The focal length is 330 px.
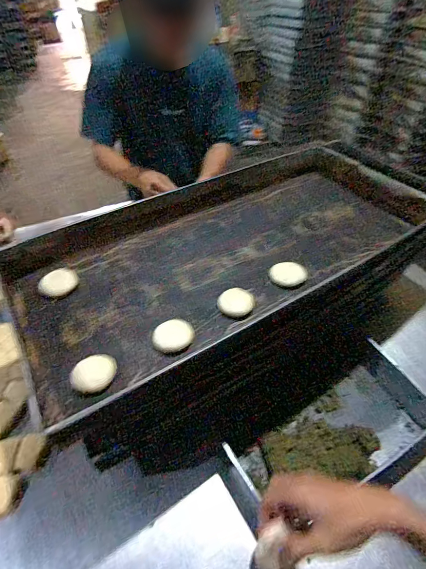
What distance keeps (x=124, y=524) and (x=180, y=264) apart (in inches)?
16.99

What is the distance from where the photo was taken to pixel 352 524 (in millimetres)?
361

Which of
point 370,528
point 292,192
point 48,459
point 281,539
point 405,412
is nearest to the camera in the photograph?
point 370,528

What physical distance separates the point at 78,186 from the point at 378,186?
2.302m

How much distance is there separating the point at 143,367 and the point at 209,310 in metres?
0.148

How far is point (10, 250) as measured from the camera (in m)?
0.566

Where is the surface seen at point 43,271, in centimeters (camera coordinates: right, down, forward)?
(-31.0, -2.6, 59.9)

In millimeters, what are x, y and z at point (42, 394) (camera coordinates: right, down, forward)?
(-229, 146, 446)

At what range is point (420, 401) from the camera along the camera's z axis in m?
0.634

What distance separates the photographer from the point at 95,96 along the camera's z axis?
0.942m

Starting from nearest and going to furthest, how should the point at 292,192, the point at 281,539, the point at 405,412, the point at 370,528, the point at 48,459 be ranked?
the point at 370,528 < the point at 281,539 < the point at 48,459 < the point at 405,412 < the point at 292,192

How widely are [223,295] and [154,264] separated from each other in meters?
0.158

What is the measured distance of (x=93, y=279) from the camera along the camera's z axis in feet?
1.968

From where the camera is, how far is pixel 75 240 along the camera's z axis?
2.131 feet

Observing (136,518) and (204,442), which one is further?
(204,442)

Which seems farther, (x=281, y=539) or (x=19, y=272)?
(x=19, y=272)

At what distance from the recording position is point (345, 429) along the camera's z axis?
24.66 inches

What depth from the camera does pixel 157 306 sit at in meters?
0.573

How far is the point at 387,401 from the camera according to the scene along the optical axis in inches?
26.00

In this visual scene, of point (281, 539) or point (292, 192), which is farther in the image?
point (292, 192)

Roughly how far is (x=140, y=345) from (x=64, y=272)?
8.43 inches

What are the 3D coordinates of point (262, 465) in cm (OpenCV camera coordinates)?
(8.6, 31.3, 59.4)

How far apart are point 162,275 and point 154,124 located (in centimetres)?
64.3
